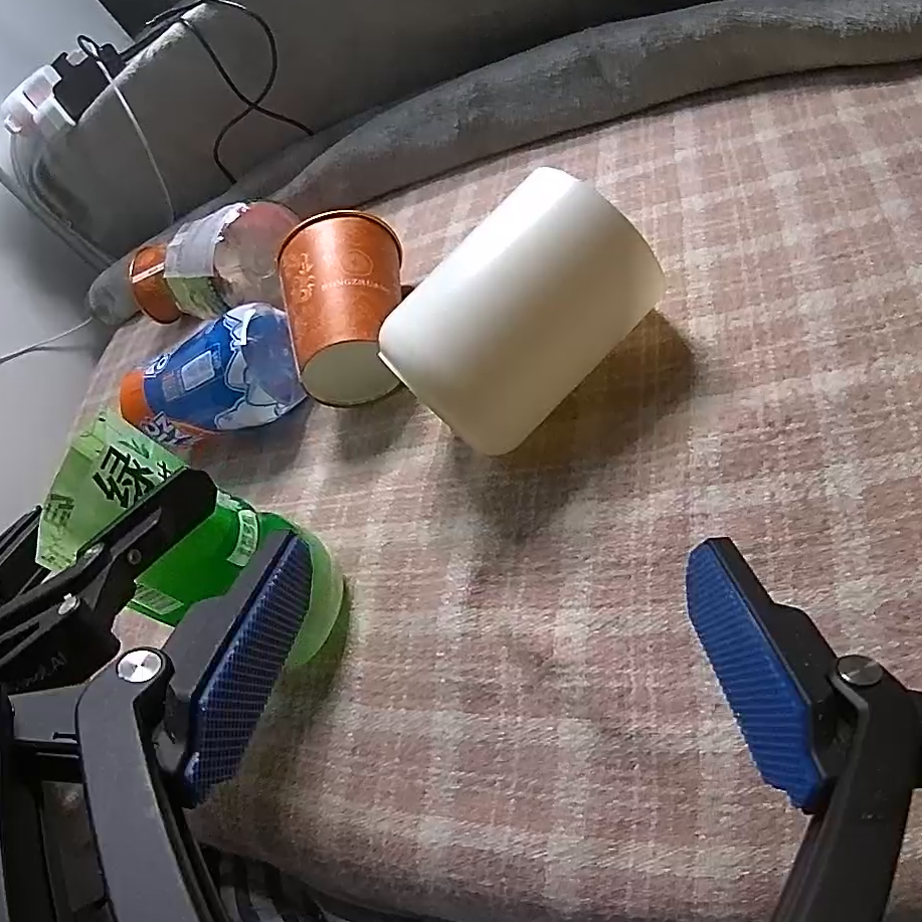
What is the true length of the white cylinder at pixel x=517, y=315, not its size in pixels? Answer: 9.4 centimeters
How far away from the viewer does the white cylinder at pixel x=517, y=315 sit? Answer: 20.7 centimeters
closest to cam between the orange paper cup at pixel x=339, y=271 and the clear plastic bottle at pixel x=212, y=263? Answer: The orange paper cup
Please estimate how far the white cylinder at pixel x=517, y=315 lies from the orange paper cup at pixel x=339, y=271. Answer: 12.1 centimeters
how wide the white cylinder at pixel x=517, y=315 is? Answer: 6.5 centimeters
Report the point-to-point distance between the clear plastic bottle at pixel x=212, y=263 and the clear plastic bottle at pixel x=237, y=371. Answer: 9.3 centimeters
